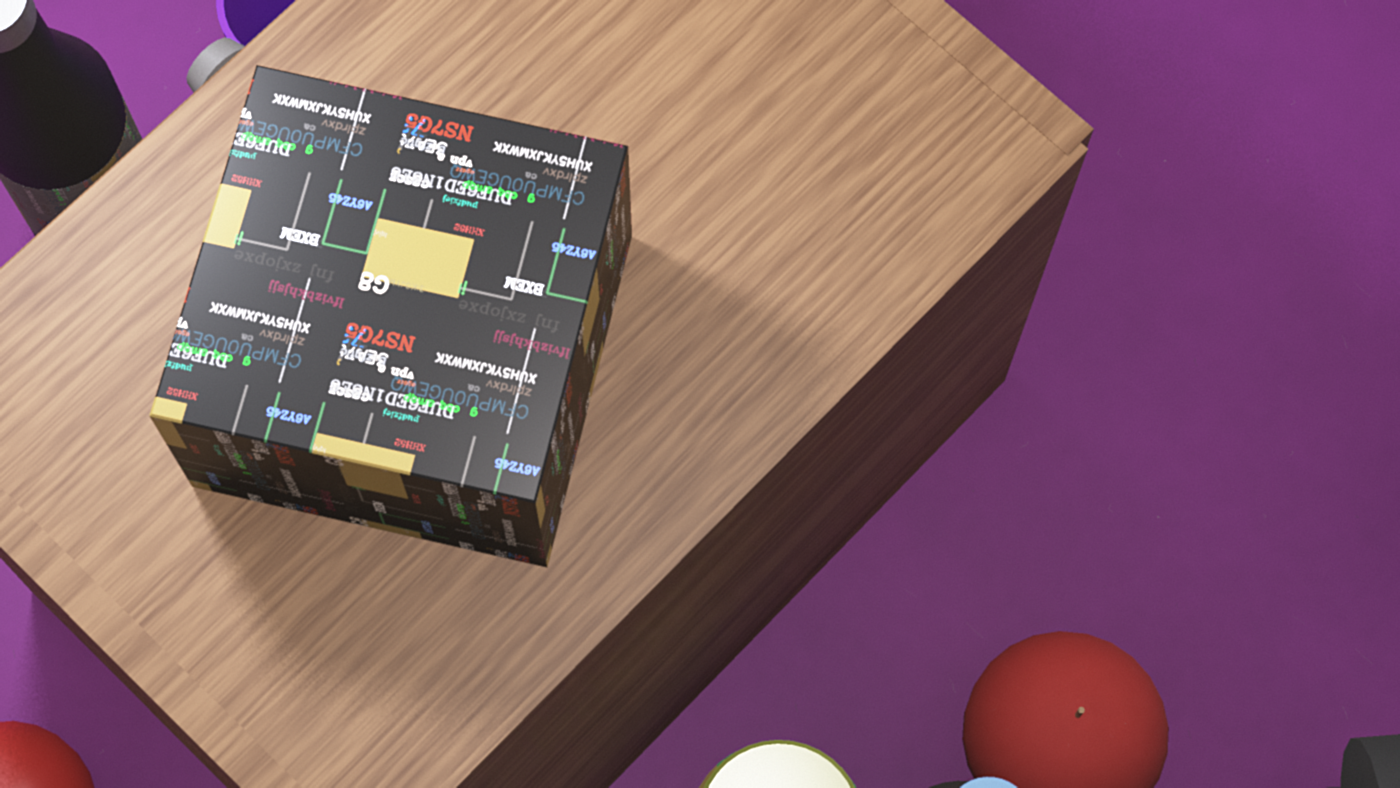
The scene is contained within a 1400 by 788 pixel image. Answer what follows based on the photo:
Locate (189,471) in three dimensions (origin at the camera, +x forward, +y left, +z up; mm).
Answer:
(925, 168, -26)

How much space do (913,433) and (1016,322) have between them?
62 mm

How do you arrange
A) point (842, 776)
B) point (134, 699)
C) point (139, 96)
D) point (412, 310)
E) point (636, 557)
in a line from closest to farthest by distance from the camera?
point (412, 310)
point (636, 557)
point (842, 776)
point (134, 699)
point (139, 96)

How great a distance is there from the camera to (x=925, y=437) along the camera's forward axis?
46.20 inches

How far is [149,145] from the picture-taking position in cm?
100.1

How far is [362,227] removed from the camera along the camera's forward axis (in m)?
0.89

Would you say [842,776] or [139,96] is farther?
[139,96]

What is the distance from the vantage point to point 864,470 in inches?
43.68

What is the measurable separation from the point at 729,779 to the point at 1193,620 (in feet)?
0.80

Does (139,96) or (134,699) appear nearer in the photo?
(134,699)

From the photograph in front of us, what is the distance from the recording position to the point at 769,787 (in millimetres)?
1073

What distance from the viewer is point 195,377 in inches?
34.33

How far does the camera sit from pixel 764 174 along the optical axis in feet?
3.22

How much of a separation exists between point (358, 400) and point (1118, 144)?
512 millimetres

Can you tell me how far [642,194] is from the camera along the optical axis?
0.98 metres

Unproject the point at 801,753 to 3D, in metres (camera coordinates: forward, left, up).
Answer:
(1.077, -0.039, -0.138)

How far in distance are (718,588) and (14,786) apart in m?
0.30
